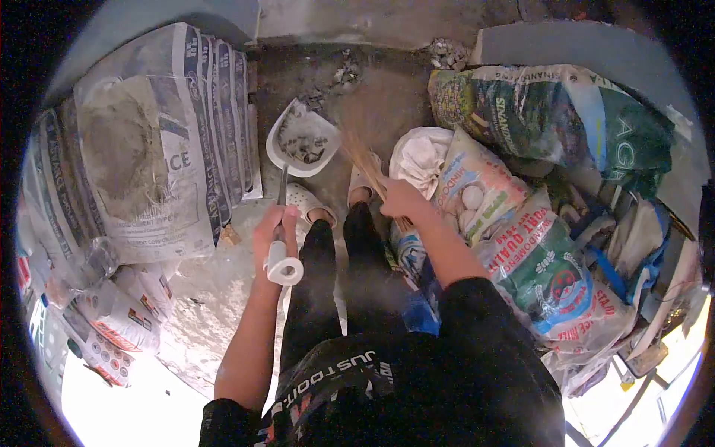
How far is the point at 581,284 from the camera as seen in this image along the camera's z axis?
40.3cm

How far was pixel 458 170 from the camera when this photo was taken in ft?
2.137

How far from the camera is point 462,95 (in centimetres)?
63.7

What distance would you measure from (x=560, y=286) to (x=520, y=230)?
0.198 metres

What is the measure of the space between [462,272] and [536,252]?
0.926 feet

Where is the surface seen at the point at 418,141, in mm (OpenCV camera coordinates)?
(163, -316, 702)

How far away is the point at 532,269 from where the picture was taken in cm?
48.4

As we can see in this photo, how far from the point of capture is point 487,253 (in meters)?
0.649

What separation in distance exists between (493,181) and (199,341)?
2493mm

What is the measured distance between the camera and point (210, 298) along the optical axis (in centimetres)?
123.6

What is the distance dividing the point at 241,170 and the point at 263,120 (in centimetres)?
29.0

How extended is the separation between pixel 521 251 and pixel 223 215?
81.7cm

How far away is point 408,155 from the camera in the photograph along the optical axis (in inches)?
28.48

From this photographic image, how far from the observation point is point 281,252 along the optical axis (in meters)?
0.281

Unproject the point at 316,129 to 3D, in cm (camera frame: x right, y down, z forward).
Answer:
(-20.9, -42.7, 82.1)

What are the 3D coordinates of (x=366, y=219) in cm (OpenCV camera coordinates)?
(-1.3, -7.2, 94.3)

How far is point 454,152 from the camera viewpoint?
67.3 cm

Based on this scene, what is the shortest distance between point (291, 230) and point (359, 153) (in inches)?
26.08
